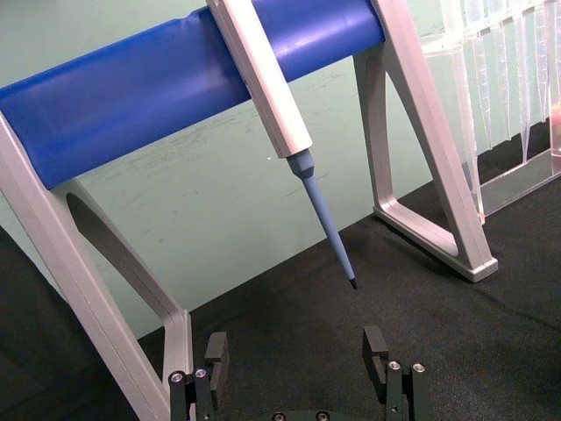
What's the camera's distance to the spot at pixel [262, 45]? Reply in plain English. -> The spot at pixel [262, 45] sits about 208mm away.
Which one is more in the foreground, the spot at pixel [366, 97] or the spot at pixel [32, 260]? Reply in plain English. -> The spot at pixel [366, 97], I think.
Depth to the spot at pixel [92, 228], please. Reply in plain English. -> Somewhere near 287mm.
